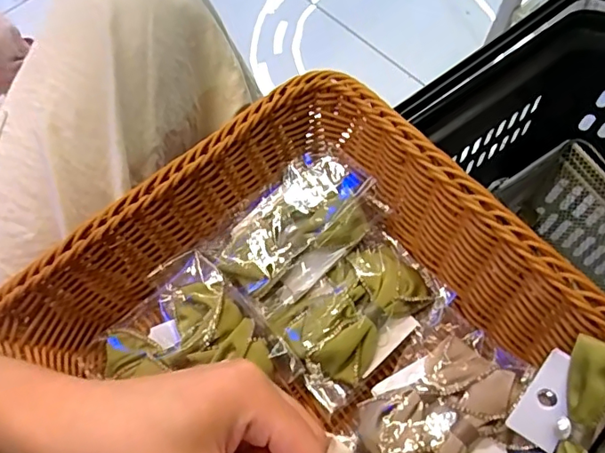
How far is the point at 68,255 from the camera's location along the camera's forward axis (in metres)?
0.315

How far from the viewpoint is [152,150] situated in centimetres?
36.1

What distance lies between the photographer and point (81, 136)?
332mm

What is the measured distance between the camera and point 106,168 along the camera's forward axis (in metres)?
0.339

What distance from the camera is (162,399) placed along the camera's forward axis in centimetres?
20.6

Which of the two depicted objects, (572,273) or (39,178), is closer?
(572,273)

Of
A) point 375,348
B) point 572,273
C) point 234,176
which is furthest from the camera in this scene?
point 234,176

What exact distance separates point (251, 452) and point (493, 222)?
183mm

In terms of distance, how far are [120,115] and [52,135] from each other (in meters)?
0.044

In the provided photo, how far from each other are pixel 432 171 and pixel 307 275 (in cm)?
10.4

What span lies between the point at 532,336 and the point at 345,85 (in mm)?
197

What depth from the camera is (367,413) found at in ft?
1.003

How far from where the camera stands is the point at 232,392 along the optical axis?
207 millimetres

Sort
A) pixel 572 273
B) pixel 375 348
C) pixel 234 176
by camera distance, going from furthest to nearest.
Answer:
pixel 234 176 → pixel 375 348 → pixel 572 273

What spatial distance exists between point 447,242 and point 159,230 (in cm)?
18.7

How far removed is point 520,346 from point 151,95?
0.940ft

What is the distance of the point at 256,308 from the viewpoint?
1.112 ft

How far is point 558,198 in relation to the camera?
2.120 ft

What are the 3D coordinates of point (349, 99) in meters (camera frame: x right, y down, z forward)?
(0.031, -0.086, 0.351)

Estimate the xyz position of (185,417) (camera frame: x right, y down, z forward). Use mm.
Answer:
(-45, 74, 201)

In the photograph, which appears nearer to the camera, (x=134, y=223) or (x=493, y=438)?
(x=493, y=438)

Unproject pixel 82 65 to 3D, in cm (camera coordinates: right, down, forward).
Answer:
(-13.8, -10.1, 32.8)

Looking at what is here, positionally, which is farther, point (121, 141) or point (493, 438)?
point (121, 141)
